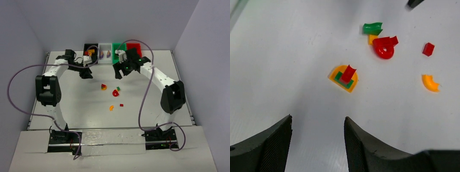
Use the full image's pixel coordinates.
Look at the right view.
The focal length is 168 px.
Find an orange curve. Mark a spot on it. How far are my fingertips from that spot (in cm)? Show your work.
Where the fingertips would meet: pixel (317, 119), depth ≈ 14.9 cm
Orange curve: pixel (430, 83), depth ≈ 33.0 cm
Ahead = object depth − fingertip depth = 33.0 − 14.9 = 18.1 cm
Right of the fingertips ≈ 21.8 cm
Down from the fingertips ≈ -5.1 cm
Straight-line distance = √(ahead² + right² + down²) = √(18.1² + 21.8² + (-5.1)²) = 28.8 cm
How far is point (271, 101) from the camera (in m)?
0.281
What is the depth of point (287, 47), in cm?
30.3
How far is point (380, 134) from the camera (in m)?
0.301
